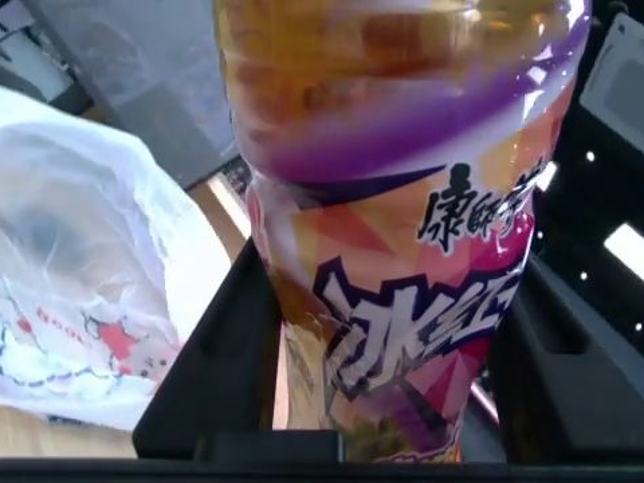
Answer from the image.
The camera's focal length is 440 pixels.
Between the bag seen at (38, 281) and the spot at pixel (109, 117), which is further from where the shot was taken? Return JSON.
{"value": "spot at pixel (109, 117)"}
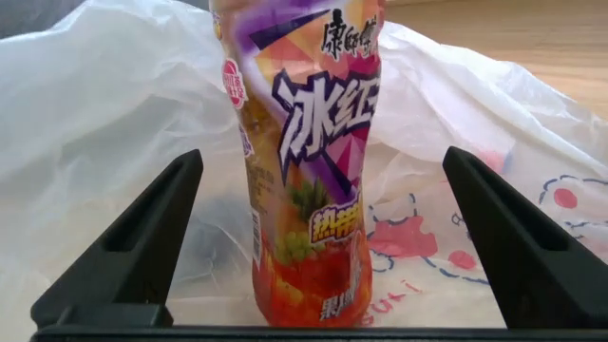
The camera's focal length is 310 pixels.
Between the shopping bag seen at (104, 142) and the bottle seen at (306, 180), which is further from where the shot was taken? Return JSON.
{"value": "shopping bag"}
